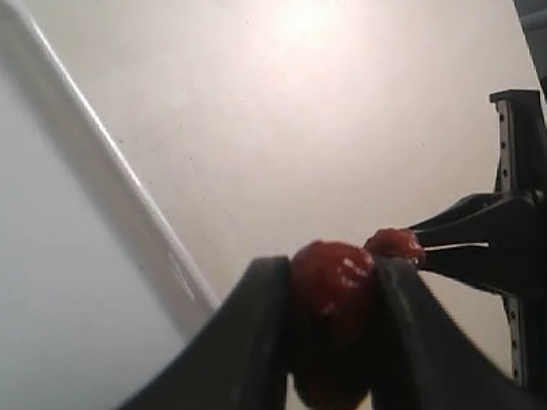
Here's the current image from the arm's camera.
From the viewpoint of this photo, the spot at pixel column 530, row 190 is 28.7 centimetres away.
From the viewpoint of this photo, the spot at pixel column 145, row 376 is 31.7 centimetres away.
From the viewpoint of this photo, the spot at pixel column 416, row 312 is 9.5 centimetres away.
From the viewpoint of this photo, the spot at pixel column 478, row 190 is 63.1 centimetres away.
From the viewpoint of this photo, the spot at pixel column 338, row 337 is 10.8 centimetres away.
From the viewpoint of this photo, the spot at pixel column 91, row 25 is 31.4 centimetres away.
